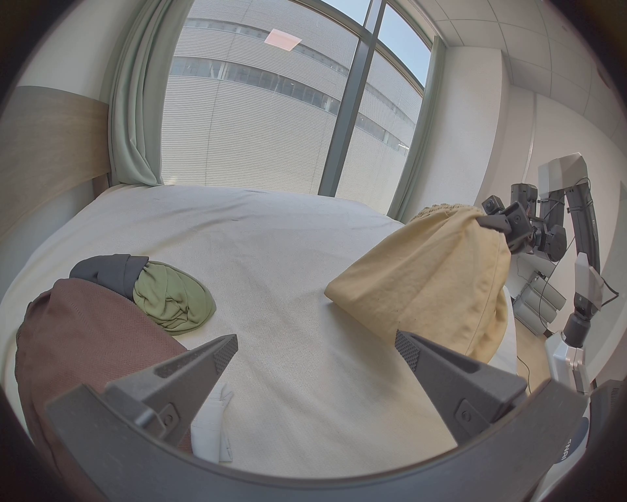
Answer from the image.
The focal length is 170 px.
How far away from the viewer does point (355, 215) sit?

102.3 centimeters

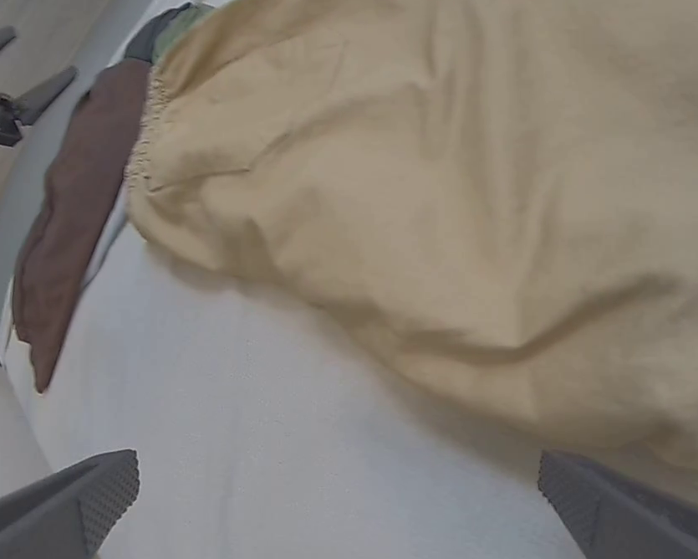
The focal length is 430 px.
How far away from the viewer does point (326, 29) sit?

24.9 centimeters

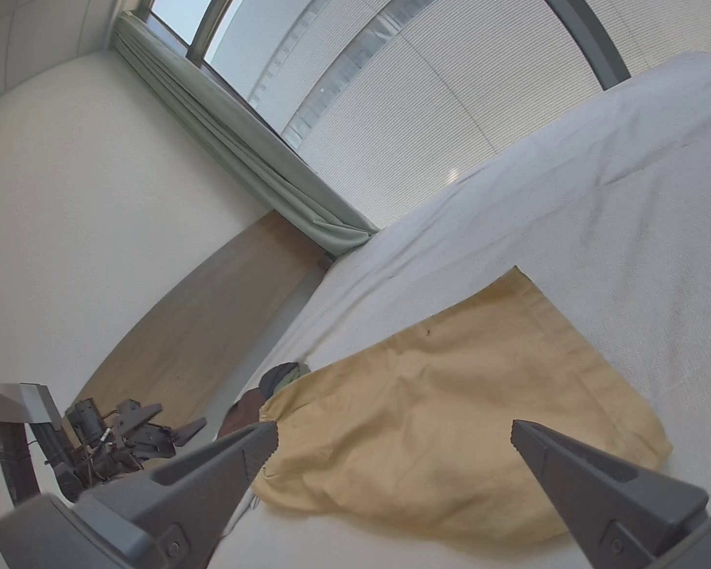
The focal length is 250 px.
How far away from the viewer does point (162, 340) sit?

83.3 centimeters

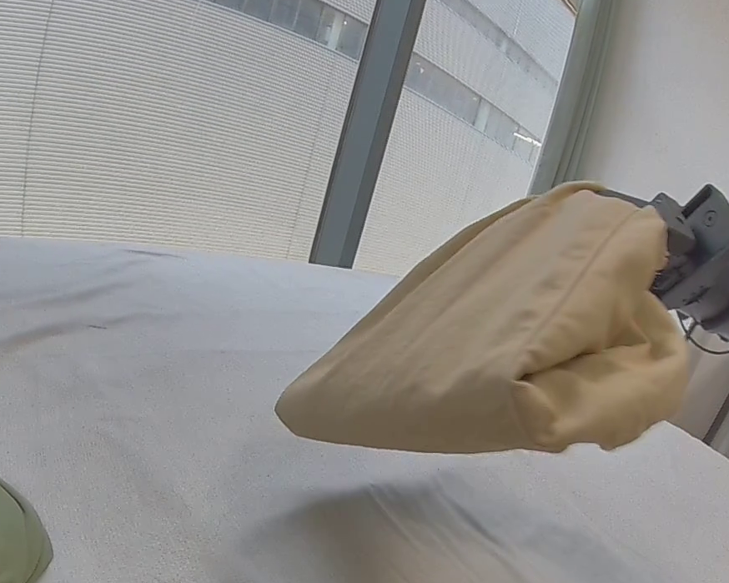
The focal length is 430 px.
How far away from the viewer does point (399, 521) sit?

32.0 centimeters

